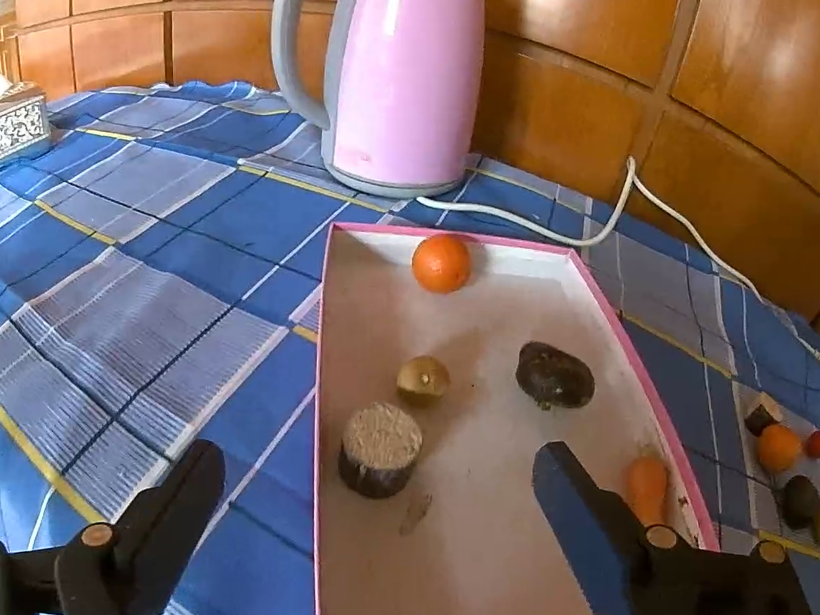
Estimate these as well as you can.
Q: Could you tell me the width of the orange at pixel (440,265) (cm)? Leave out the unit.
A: 4.1
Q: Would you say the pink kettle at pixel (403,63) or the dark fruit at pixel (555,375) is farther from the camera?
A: pink kettle
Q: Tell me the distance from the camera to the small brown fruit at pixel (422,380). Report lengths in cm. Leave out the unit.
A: 21.1
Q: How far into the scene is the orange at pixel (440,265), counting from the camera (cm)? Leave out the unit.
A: 27.3
